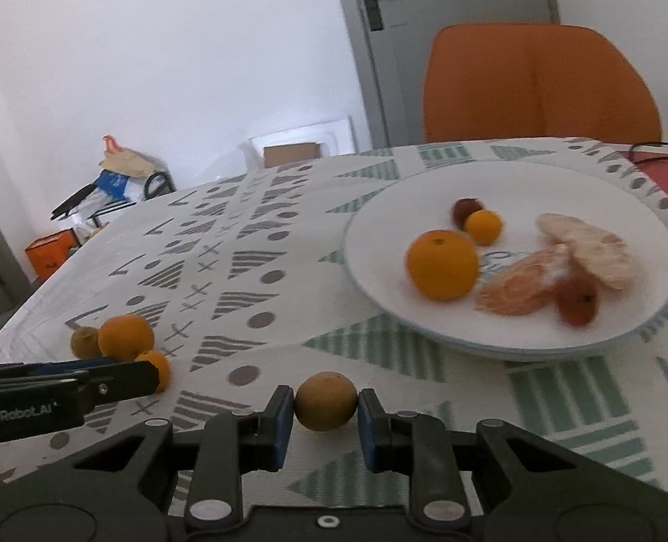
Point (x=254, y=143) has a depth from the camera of 5.6 feet.
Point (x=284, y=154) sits 5.5 feet from the camera.
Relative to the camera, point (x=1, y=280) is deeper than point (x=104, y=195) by 1.1 feet.
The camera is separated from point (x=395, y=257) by 0.8 feet.
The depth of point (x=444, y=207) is 0.9 feet.
